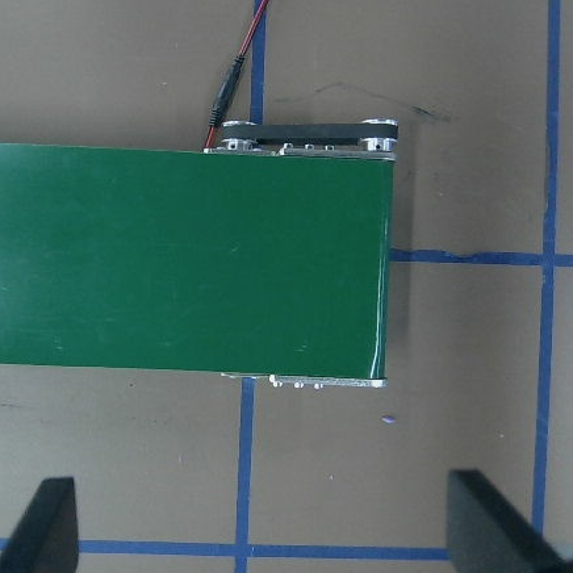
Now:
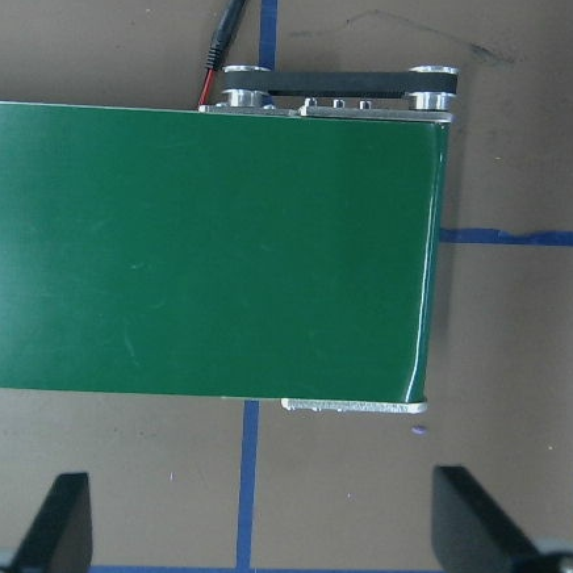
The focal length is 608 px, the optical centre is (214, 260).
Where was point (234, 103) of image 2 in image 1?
[230, 147]
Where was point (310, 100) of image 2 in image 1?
[288, 144]
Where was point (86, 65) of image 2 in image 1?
[116, 123]
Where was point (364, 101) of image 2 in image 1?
[329, 145]
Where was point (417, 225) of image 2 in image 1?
[371, 238]
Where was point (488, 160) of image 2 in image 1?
[433, 196]
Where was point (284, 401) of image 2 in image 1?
[271, 377]
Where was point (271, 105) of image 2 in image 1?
[258, 149]
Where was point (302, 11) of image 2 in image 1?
[283, 83]
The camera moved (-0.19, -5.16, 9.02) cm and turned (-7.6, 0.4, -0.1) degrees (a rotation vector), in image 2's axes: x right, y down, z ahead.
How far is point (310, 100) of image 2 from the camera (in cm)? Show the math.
Match in image 1: (288, 144)
Lens distortion: small
With the camera's turn undone = (288, 144) rotated by (7.6, -0.4, 0.1) degrees = (286, 58)
Shift in y = 58 − 100 = -42 px
Pixels from centre = 58 − 260 = -202 px
Depth = (focal length × move down − pixels from centre × move ahead) ÷ shift = (608 × (-5.16) − (-202) × 9.02) ÷ (-42) = (-3137.28 − (-1822.04)) ÷ (-42) = -1315.24 ÷ (-42) = 31.3 cm
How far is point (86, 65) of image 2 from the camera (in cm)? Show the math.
Match in image 1: (116, 123)
Lens distortion: small
With the camera's turn undone = (116, 123) rotated by (7.6, -0.4, 0.1) degrees = (108, 35)
Shift in y = 35 − 65 = -30 px
Pixels from centre = 35 − 260 = -225 px
Depth = (focal length × move down − pixels from centre × move ahead) ÷ shift = (608 × (-5.16) − (-225) × 9.02) ÷ (-30) = (-3137.28 − (-2029.5)) ÷ (-30) = -1107.78 ÷ (-30) = 36.9 cm
